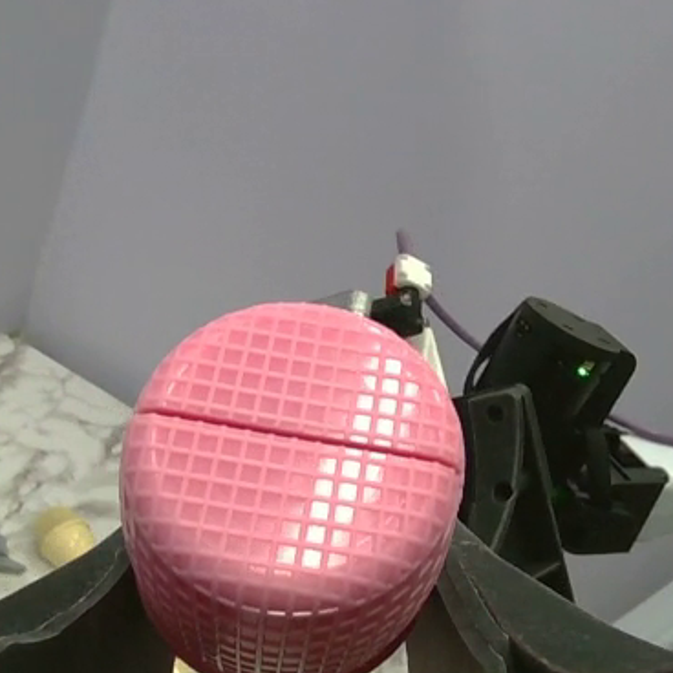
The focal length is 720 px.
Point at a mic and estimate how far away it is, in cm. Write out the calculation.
Pixel: (293, 459)
Endpoints: (121, 500), (459, 500)
Apparent size = 459 - 121 = 338 px
Physical size: about 3.7 cm
Distance from the camera = focal length * physical size / apparent size = 720 * 3.7 / 338 = 7.9 cm
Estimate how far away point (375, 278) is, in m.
0.85
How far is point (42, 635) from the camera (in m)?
0.08
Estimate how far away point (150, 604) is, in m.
0.10
